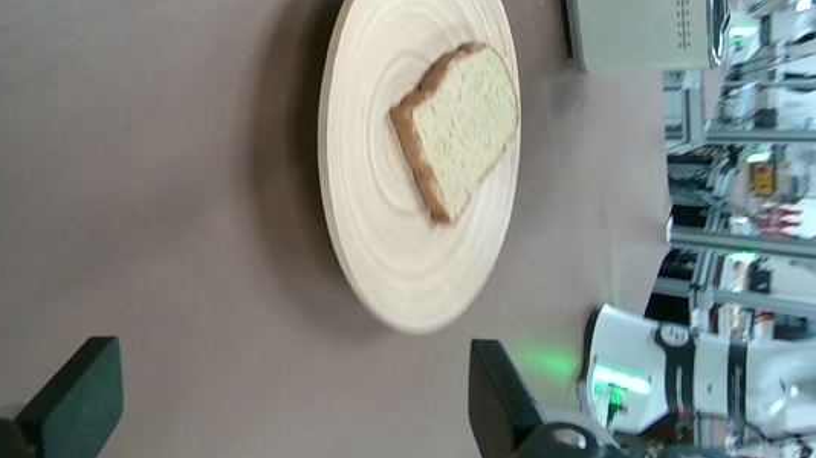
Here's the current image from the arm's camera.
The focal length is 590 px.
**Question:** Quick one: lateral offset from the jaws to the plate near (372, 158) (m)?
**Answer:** 0.039 m to the right

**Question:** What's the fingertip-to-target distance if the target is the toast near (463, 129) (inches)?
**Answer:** 14.3 in

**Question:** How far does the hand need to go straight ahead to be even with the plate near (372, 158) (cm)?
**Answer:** 27.3 cm

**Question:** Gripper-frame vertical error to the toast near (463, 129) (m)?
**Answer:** 0.051 m up

